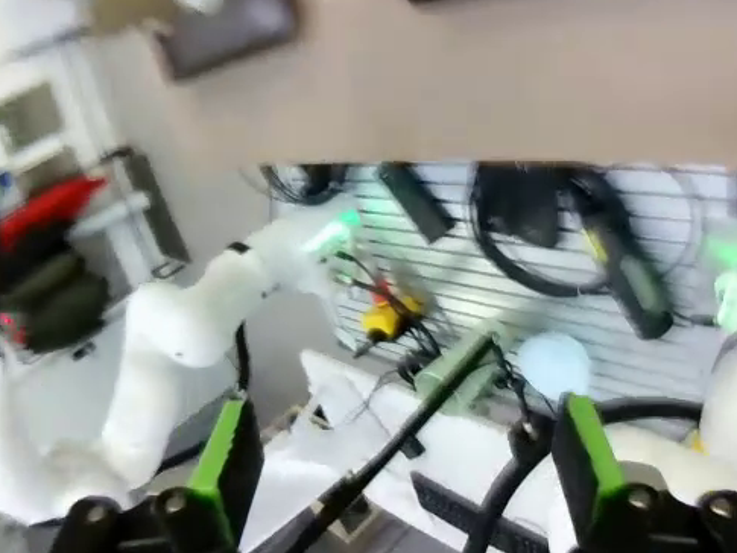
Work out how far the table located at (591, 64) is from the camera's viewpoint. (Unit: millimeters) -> 395 millimeters
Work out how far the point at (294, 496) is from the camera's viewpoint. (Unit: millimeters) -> 1000 millimeters
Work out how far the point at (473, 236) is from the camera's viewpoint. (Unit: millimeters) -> 779 millimeters
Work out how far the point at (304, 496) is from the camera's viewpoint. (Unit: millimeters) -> 978 millimeters
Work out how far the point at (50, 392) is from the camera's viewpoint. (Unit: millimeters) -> 4022 millimeters
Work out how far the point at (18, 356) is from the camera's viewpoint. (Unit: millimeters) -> 3828 millimeters
